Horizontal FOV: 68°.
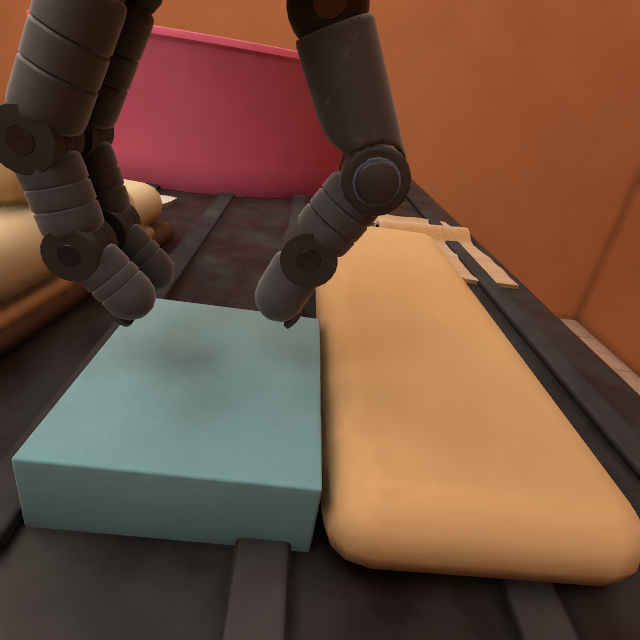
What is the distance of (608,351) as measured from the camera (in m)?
2.20

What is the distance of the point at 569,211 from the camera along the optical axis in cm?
223.2

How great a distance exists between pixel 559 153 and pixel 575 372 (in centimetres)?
213.0

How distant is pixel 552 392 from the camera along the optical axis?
32.5cm

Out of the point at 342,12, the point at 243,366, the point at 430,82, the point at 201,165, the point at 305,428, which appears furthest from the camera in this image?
the point at 430,82

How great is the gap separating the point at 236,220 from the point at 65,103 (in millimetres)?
436

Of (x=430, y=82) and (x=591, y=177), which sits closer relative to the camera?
(x=430, y=82)

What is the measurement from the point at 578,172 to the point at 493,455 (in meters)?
2.37

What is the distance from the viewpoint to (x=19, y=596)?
157 millimetres

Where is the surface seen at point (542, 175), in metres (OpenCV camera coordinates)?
(1.020, -0.663, 2.154)

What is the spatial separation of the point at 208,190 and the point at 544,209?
2.00 metres

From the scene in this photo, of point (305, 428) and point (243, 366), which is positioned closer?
point (305, 428)

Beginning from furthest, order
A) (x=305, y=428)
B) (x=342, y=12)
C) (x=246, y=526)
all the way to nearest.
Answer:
1. (x=305, y=428)
2. (x=246, y=526)
3. (x=342, y=12)

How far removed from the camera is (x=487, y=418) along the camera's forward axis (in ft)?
0.71

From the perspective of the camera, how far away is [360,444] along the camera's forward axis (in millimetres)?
191

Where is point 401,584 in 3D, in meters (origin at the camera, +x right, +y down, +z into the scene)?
(0.031, 0.102, 0.181)

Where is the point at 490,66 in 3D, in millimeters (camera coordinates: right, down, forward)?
(708, -1053, 1951)

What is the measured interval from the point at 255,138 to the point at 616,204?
85.82 inches

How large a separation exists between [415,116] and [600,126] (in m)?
0.82

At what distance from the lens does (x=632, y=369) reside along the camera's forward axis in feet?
6.76

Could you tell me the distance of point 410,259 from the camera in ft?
1.32

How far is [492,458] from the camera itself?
19.2 centimetres
